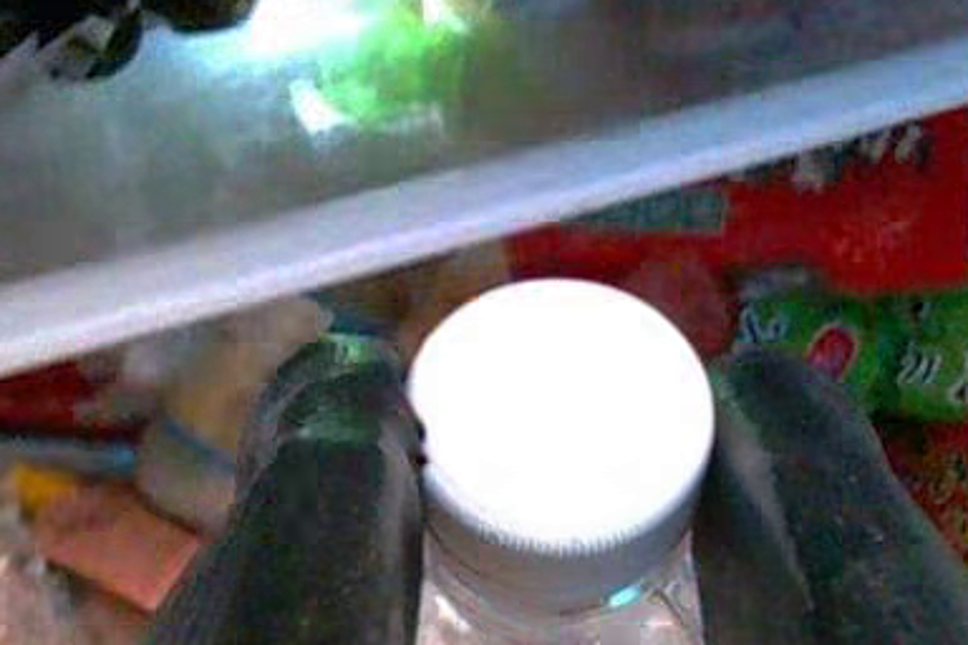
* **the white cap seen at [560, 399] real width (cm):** 2.5
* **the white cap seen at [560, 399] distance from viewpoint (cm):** 8.9
